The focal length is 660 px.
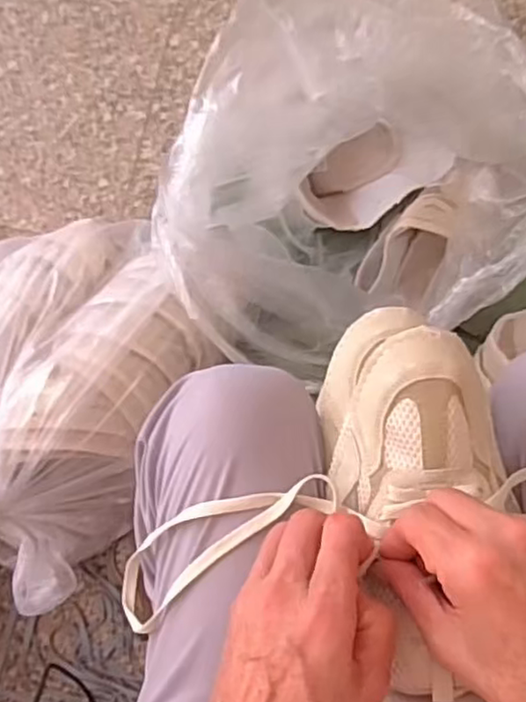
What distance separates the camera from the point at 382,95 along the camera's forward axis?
2.125 feet

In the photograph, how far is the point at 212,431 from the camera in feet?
1.296

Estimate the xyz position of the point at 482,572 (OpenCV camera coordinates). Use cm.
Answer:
(9.1, 9.2, 25.8)

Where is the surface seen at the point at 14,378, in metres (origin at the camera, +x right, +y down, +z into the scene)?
(-0.241, 0.033, 0.668)

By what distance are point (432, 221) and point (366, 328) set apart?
14.08 inches

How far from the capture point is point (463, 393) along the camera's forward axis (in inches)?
14.13

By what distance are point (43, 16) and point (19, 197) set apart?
0.886ft

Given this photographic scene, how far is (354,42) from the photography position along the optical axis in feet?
1.979

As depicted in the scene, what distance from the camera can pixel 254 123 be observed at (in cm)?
63.6

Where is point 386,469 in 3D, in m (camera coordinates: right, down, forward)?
(0.070, 0.069, 0.362)

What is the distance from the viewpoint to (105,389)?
0.662 meters

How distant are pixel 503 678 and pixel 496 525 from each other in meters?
0.065

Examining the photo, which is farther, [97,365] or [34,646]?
[34,646]

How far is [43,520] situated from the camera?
697 mm

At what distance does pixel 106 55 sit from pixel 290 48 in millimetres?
474

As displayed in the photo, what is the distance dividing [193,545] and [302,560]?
0.336 feet

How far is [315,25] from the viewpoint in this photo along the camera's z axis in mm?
607

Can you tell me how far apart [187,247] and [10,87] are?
0.536 meters

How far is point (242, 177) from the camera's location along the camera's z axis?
0.651m
